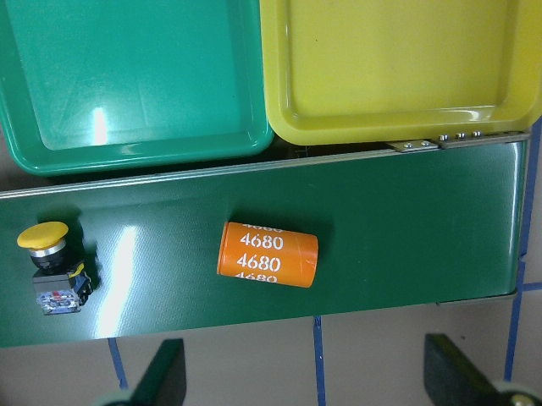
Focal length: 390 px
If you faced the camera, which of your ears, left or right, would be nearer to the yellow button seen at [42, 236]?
right
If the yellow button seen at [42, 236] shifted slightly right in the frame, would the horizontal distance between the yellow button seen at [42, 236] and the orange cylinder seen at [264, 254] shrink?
yes
